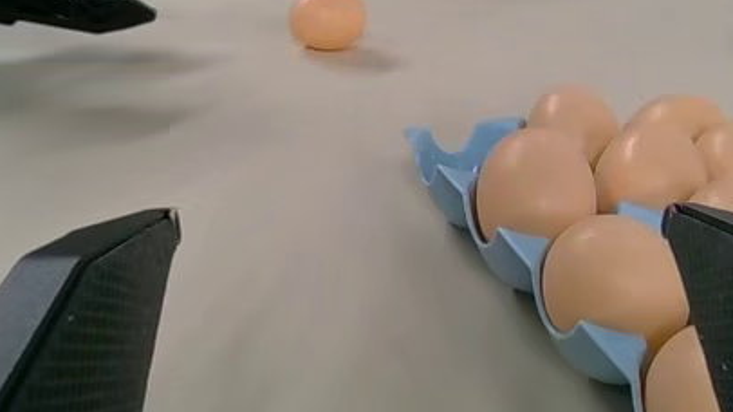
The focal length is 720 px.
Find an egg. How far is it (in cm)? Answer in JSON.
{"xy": [535, 181], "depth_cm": 25.1}
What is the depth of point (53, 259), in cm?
7.6
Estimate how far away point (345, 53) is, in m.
0.492
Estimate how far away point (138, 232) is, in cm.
8.9
